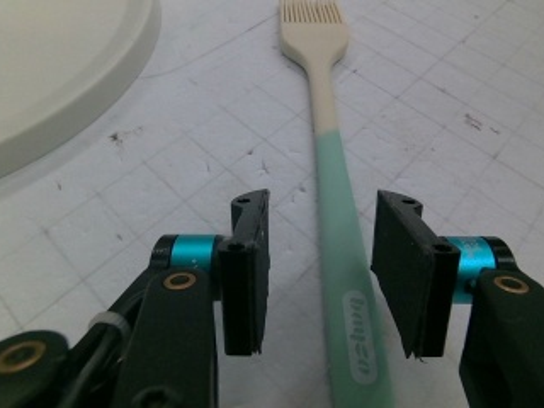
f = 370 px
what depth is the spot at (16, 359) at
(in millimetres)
52 mm
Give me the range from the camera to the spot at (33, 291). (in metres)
0.111 m
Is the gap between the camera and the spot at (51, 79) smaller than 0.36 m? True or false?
True
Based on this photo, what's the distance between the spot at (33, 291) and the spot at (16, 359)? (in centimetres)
6.9 cm
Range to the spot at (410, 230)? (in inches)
3.0 in
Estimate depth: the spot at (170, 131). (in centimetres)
14.6 cm
